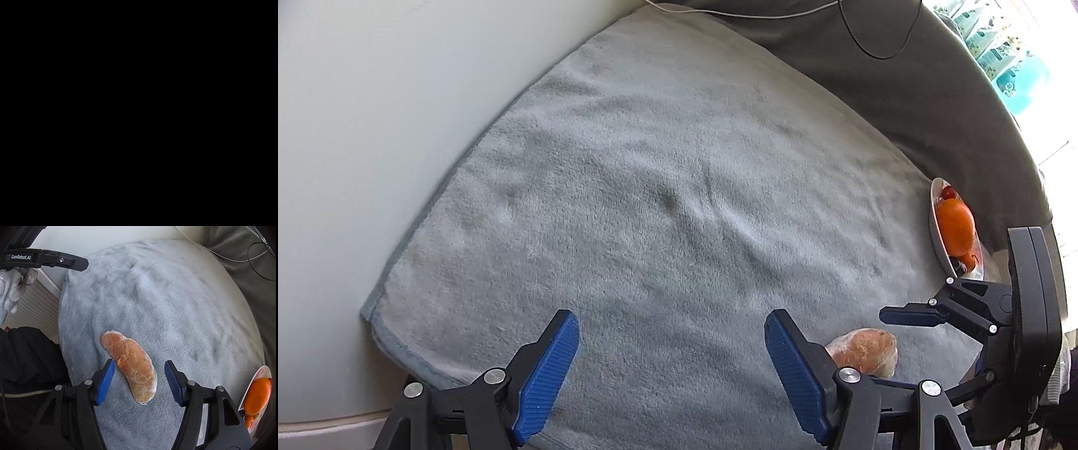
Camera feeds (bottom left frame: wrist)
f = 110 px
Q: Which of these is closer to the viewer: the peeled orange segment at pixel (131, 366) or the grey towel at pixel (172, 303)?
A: The peeled orange segment.
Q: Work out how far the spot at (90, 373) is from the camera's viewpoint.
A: 0.138m.
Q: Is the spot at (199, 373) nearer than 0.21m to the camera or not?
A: Yes.
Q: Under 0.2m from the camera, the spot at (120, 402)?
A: Yes.
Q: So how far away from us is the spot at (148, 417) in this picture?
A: 0.115m.
